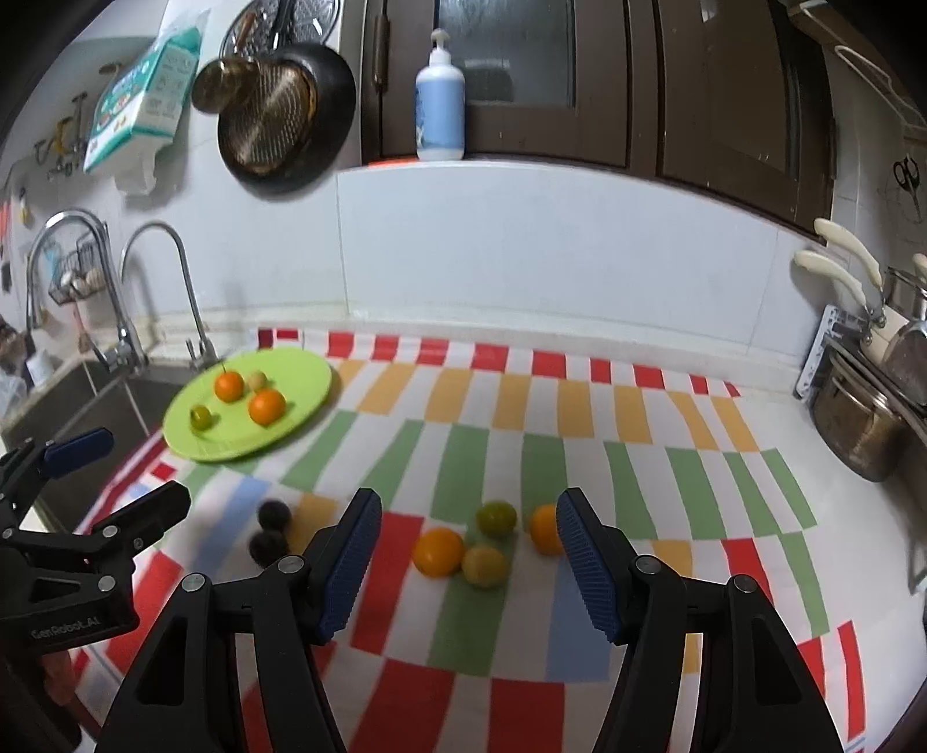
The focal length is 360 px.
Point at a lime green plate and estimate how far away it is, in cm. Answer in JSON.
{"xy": [300, 375], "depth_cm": 40.0}
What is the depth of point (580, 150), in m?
0.368
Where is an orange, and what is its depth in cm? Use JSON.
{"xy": [439, 547], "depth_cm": 20.7}
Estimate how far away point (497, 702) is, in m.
0.143
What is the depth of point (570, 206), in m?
0.358
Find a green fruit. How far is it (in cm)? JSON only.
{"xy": [497, 519], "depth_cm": 23.2}
